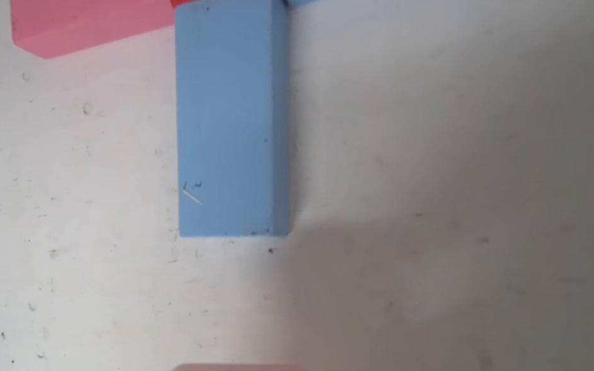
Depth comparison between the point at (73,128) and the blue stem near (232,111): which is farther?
the point at (73,128)
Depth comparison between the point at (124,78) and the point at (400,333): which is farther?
the point at (124,78)
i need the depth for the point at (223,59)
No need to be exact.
5 in
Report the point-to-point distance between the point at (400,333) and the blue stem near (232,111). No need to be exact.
3 in
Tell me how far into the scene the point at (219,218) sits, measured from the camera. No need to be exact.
4 in
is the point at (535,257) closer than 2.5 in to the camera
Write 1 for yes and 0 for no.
0
